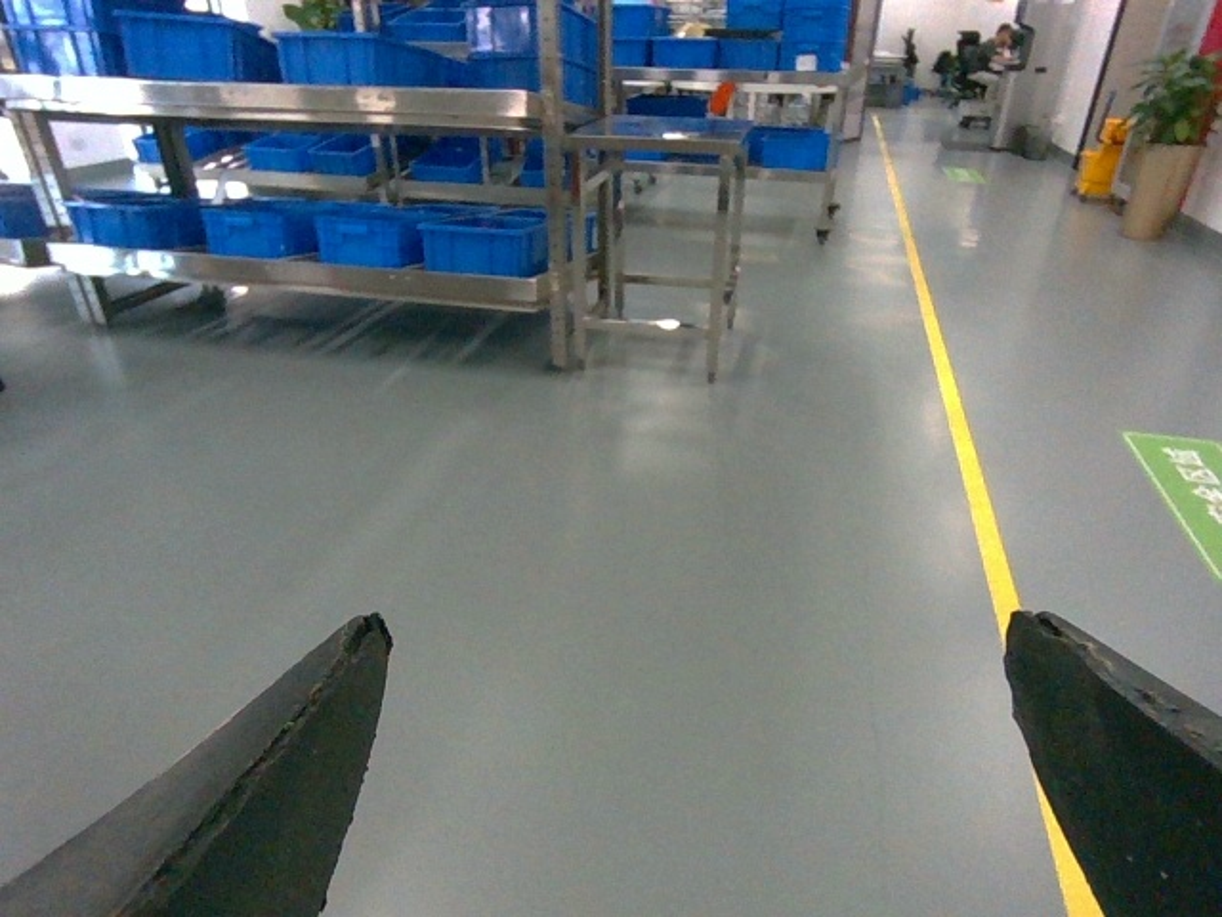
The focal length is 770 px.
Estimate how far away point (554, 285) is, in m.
2.545
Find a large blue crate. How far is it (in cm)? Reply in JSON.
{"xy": [493, 247], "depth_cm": 241.9}
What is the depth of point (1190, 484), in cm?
209.5
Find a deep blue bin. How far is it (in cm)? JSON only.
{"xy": [319, 58], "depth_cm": 228.6}
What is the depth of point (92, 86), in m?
2.434
